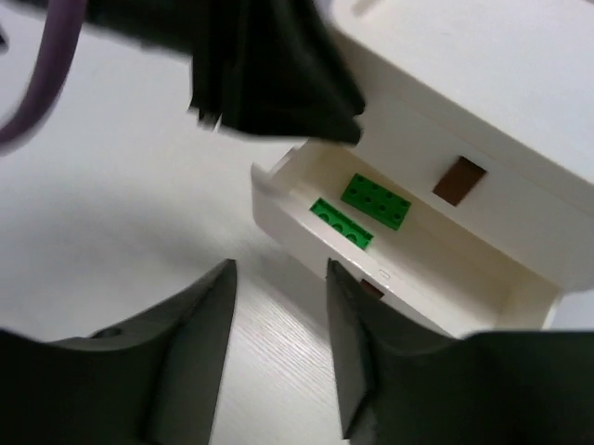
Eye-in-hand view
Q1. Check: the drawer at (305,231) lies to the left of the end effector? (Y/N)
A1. N.

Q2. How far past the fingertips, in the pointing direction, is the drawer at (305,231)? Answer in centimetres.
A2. The drawer at (305,231) is 9.6 centimetres ahead.

